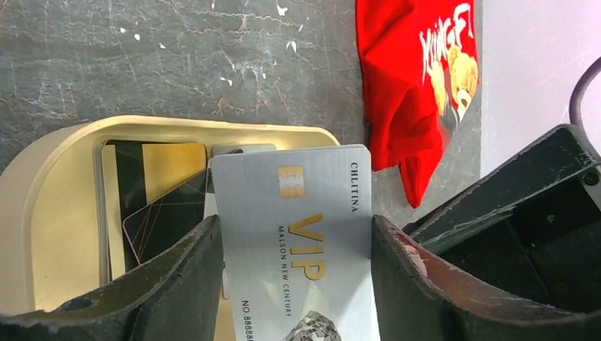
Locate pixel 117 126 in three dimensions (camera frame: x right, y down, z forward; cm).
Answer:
(-6.6, -1.6, 14.4)

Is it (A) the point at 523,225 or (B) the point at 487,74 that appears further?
(B) the point at 487,74

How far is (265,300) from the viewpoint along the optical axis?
14.8cm

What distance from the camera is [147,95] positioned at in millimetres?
193

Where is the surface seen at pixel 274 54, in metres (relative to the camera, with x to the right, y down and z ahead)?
(-0.017, -0.078, 0.270)

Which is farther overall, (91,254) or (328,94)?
(328,94)

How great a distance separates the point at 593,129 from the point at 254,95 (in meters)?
0.69

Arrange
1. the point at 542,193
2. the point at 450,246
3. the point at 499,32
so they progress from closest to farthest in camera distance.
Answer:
1. the point at 542,193
2. the point at 450,246
3. the point at 499,32

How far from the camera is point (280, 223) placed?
14.1cm

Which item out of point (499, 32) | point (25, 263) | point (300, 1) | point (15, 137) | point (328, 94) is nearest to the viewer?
point (25, 263)

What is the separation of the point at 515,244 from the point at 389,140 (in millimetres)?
187

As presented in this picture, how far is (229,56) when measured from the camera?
0.777 feet

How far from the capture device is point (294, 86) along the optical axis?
287mm

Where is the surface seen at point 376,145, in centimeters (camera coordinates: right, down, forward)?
(6.8, -2.3, 36.3)

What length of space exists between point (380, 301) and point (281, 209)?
45 mm

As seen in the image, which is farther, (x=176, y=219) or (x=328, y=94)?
(x=328, y=94)

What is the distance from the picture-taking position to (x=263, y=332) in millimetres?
152

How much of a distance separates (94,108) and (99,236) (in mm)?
55

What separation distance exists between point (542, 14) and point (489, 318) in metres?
0.87

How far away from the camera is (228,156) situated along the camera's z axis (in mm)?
136

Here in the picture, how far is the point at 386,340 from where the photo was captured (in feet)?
0.39

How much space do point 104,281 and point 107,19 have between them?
4.47 inches

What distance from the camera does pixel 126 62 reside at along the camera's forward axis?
0.18 meters
